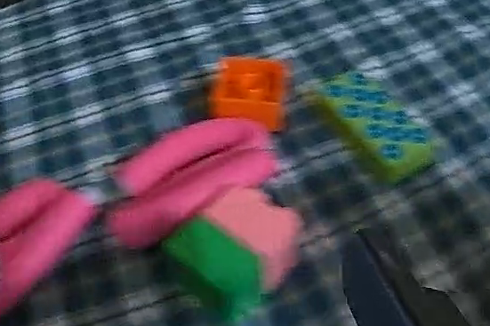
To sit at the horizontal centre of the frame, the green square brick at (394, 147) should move left.
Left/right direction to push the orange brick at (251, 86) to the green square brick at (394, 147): right.
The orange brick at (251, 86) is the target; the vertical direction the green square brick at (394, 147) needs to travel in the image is up.
